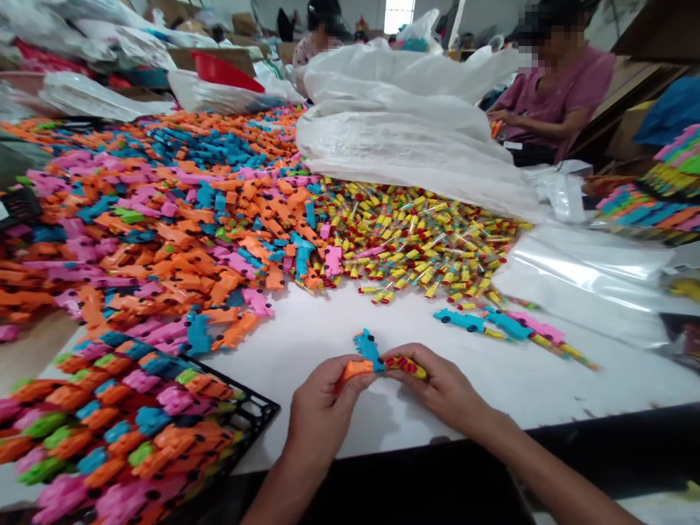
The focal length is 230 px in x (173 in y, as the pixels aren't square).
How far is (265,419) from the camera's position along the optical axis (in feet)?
0.925

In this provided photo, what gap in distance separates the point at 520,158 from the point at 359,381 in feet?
3.439

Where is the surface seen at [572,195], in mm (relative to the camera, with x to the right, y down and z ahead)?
(631, -253, 626)

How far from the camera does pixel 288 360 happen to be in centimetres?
33.9

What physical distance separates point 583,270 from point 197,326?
67.7 centimetres

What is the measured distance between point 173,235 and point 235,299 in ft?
0.615

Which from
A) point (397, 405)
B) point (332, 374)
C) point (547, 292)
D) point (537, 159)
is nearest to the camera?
point (332, 374)

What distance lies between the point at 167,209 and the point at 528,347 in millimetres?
677

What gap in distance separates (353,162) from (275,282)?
341 millimetres

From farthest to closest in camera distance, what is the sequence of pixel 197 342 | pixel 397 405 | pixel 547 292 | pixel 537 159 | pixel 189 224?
pixel 537 159, pixel 189 224, pixel 547 292, pixel 197 342, pixel 397 405

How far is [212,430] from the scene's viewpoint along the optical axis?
20.8cm

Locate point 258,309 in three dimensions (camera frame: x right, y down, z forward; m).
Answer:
(-0.150, 0.104, 0.391)

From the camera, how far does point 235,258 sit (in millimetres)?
424

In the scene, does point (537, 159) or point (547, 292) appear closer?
point (547, 292)

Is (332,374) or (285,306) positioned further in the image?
(285,306)

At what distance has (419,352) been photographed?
25.2cm

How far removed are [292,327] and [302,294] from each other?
0.079m

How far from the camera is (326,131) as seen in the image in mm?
546

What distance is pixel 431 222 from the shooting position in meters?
0.443

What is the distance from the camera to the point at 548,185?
69.0 cm

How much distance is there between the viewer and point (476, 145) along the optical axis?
581mm

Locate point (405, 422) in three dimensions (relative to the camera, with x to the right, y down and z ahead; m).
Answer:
(0.067, 0.259, 0.275)

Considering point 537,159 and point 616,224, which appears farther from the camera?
point 537,159
